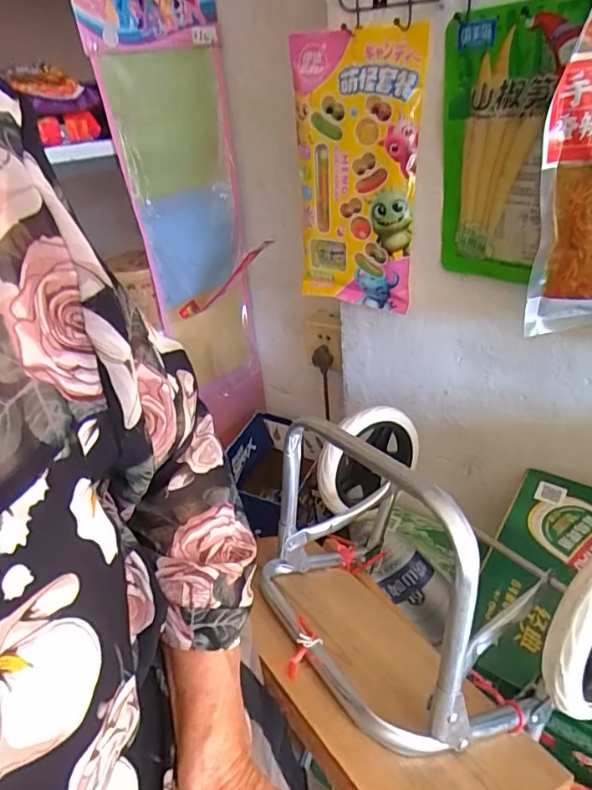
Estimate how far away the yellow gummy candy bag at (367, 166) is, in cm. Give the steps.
Edges: (359, 27), (358, 304)
Actual size ≈ 32.2 cm
Size in the image = sqrt((359 - 358)^2 + (304 - 27)^2) = 277 px
Focal length ≈ 510 px
Depth = focal length * actual size / size in the image = 510 * 32.2 / 277 = 59.3 cm
